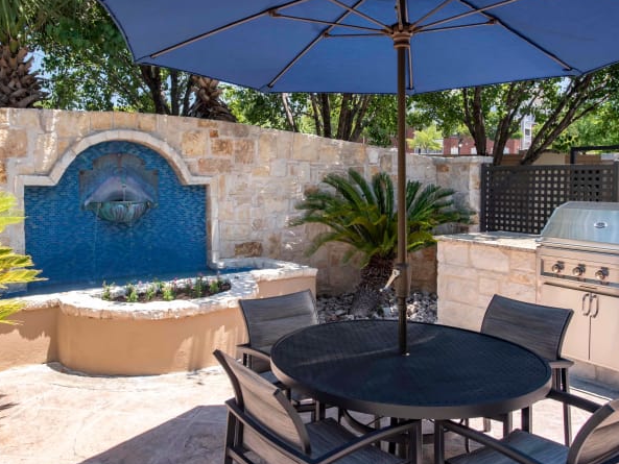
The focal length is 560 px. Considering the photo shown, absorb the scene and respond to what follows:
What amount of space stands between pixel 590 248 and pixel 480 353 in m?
2.08

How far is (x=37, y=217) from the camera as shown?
552 centimetres

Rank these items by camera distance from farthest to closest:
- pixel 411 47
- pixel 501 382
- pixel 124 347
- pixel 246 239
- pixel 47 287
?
pixel 246 239
pixel 47 287
pixel 124 347
pixel 411 47
pixel 501 382

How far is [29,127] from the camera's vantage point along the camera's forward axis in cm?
539

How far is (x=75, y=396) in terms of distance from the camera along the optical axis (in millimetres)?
4282

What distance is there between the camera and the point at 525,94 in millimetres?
12894

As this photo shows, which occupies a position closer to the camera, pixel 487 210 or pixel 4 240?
pixel 4 240

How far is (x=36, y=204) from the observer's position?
550 cm

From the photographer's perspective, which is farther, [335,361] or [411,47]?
[411,47]

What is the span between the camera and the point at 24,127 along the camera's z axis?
5363 millimetres

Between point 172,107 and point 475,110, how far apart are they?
6.54 metres

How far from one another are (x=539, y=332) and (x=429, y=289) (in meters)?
4.32

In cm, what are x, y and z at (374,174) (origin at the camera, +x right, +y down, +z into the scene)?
(86, -78, 759)

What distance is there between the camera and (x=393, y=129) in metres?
14.4

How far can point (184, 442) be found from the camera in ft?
11.9

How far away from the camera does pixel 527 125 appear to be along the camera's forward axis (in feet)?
120

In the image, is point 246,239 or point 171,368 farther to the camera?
point 246,239

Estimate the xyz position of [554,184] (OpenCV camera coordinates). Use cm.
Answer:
(247, -49, 582)

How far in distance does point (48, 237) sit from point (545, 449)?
15.9 ft

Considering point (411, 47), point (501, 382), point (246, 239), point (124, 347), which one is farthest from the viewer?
point (246, 239)

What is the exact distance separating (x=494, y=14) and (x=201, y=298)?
330 cm

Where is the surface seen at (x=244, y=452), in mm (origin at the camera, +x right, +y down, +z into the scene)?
(-298, 1001, 2610)

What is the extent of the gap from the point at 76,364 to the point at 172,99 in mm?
6734
